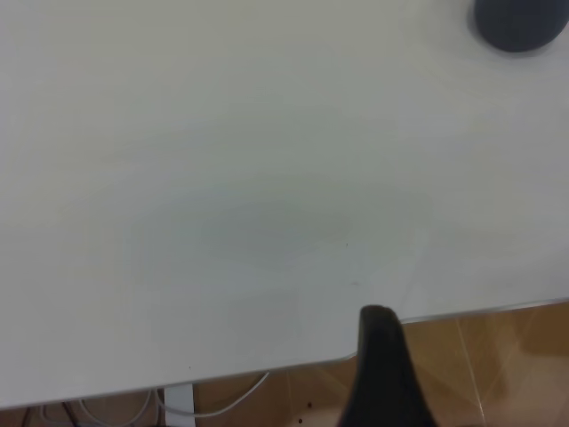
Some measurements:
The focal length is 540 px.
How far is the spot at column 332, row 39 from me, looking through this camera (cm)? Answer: Maybe 58.3 cm.
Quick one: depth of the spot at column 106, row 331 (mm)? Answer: Roughly 471 mm.
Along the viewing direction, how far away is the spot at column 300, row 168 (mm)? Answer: 528 mm.
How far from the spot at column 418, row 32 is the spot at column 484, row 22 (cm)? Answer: Around 6.6 cm, point to point.
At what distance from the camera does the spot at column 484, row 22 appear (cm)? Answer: 56.9 cm or so.
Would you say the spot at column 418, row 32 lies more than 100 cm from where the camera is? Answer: no
